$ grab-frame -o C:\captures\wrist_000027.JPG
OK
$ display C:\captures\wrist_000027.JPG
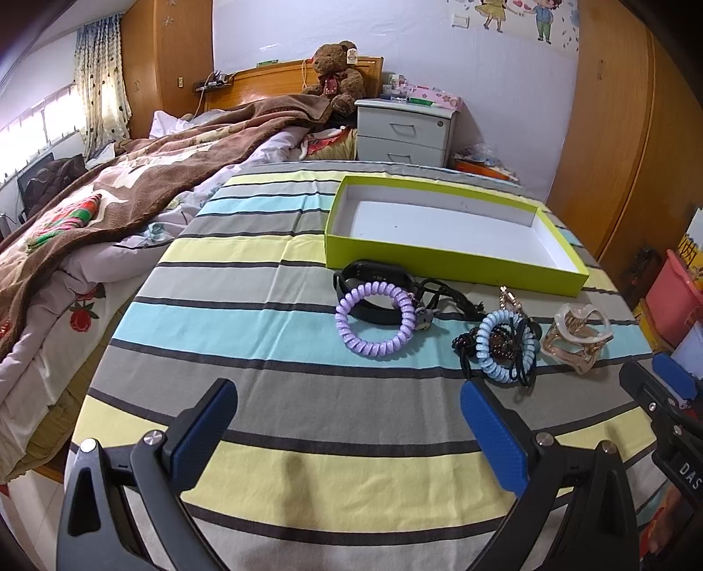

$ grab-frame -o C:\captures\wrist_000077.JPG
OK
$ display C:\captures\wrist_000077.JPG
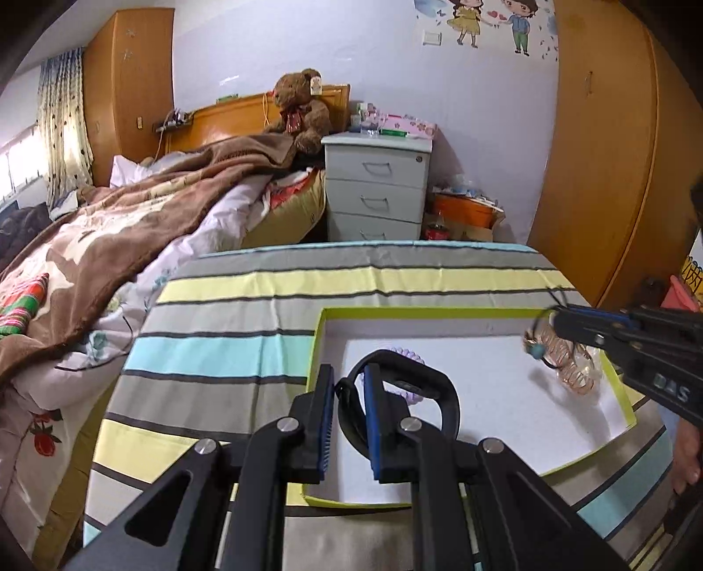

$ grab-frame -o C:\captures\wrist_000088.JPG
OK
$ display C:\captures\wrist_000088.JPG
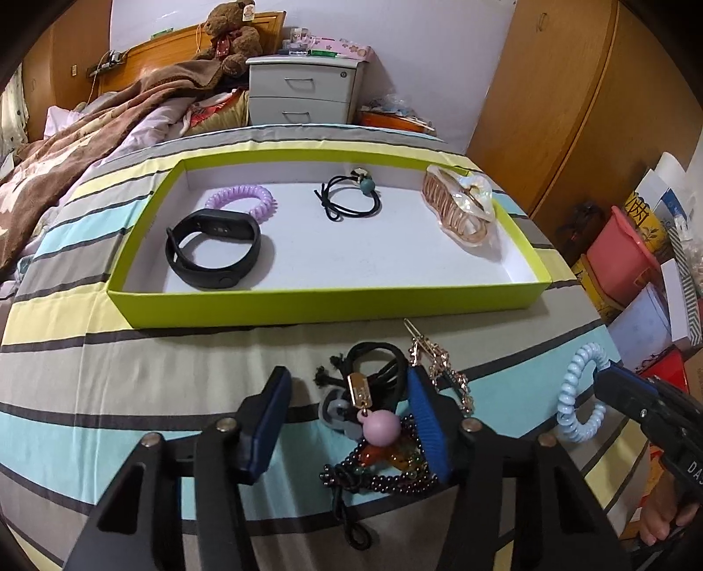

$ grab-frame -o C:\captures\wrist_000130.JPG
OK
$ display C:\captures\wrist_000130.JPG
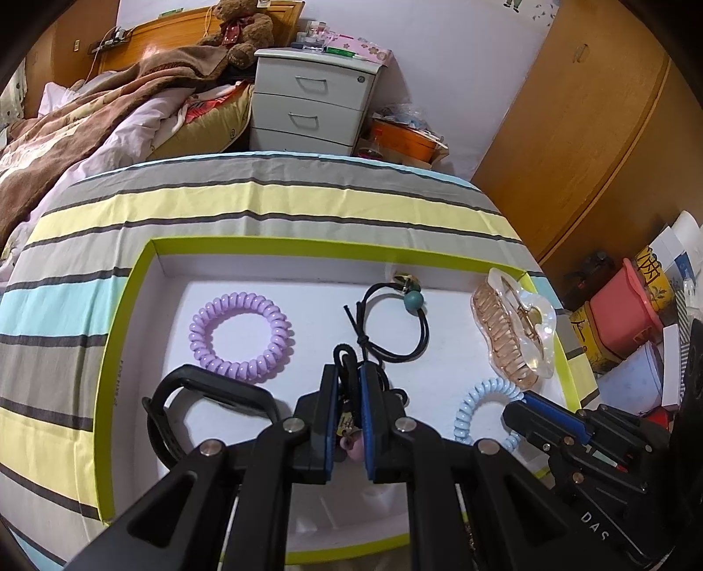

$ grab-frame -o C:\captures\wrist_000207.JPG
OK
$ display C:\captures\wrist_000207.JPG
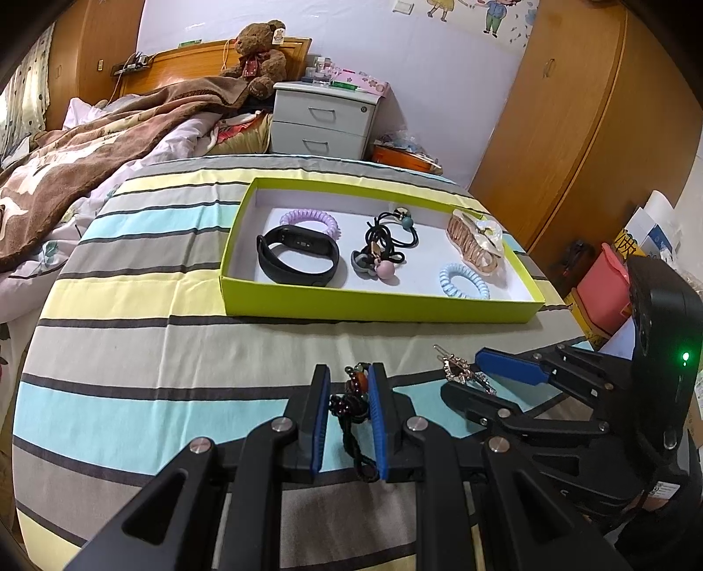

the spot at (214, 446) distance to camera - 66 mm
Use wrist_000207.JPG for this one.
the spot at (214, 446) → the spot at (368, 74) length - 1540 mm
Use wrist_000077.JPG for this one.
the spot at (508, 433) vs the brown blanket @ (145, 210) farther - the brown blanket @ (145, 210)
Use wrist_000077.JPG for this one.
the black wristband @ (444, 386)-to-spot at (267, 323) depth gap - 121 mm
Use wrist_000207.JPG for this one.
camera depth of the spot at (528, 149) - 727 mm
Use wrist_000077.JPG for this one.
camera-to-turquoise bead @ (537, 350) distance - 171 mm
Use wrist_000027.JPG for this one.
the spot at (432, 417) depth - 145 mm
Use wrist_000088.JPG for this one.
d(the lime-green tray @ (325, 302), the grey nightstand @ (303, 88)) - 976 mm
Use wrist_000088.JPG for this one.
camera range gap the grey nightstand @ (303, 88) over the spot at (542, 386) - 584 mm
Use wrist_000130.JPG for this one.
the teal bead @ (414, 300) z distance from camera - 168 mm
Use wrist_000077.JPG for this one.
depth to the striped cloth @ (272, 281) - 302 mm
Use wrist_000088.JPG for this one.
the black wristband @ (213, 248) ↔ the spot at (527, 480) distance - 201 mm
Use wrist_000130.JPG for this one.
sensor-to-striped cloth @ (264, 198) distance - 209 mm
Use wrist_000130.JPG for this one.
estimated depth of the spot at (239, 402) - 106 mm
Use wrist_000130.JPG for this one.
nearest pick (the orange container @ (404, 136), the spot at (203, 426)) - the spot at (203, 426)
